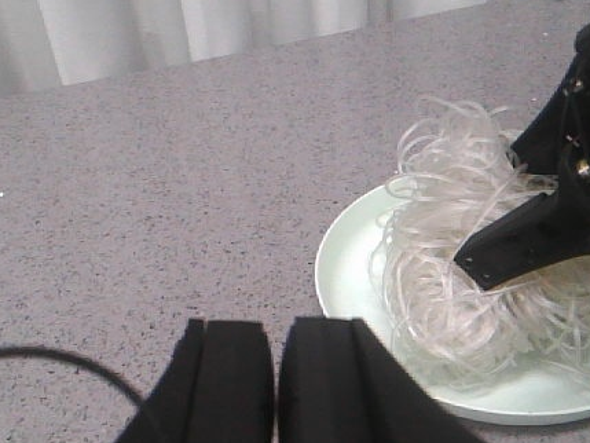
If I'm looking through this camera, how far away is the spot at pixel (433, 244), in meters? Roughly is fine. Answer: Approx. 0.30 m.
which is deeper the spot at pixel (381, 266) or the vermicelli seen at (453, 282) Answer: The spot at pixel (381, 266).
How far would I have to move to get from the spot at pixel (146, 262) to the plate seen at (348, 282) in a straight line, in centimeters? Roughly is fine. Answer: Approx. 13 cm.
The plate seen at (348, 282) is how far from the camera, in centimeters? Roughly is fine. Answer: Approx. 37 cm.
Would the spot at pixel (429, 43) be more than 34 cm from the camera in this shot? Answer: Yep.
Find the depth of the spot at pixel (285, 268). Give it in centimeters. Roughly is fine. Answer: Approx. 39 cm.
